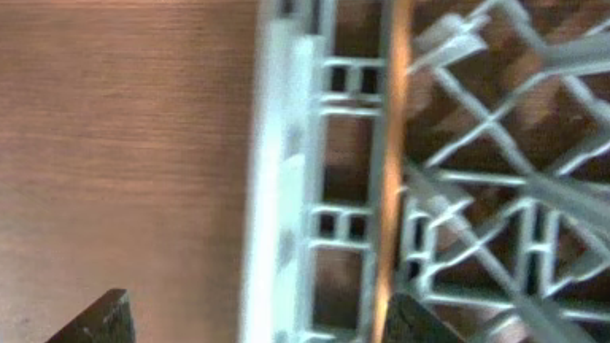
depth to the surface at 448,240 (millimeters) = 240
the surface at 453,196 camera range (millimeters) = 229
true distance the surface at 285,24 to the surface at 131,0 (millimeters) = 143
